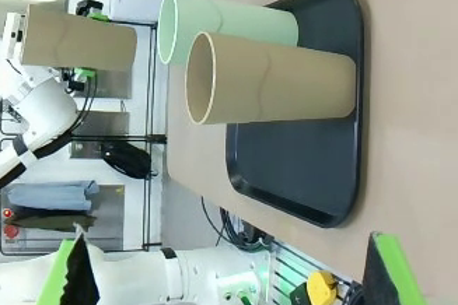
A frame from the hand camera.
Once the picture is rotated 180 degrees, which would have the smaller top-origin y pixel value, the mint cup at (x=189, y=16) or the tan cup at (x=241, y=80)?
the tan cup
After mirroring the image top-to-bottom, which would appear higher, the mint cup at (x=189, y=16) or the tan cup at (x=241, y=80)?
the tan cup
